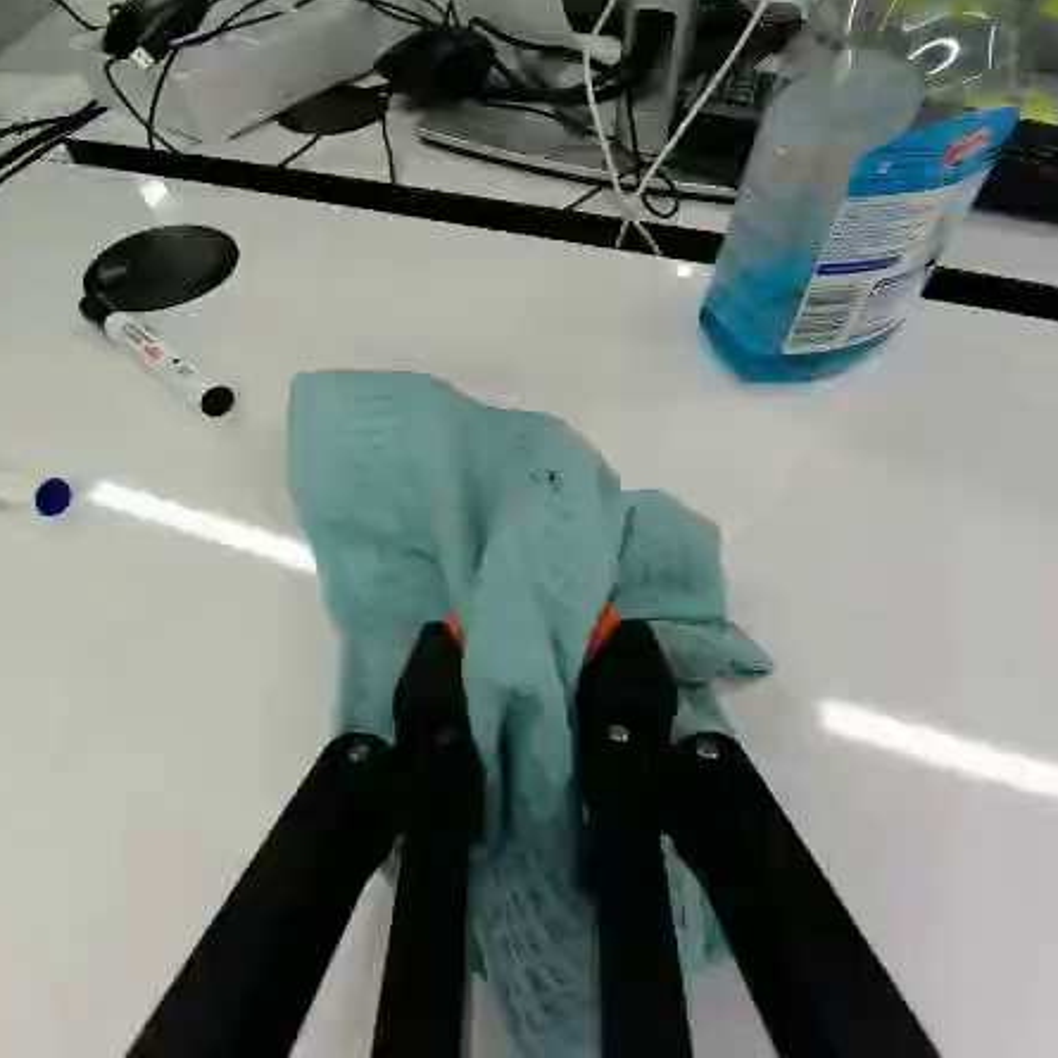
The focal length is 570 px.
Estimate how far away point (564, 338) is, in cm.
30.9
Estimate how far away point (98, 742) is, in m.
0.19
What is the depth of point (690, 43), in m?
0.34
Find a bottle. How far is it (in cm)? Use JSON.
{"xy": [890, 120], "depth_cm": 19.6}
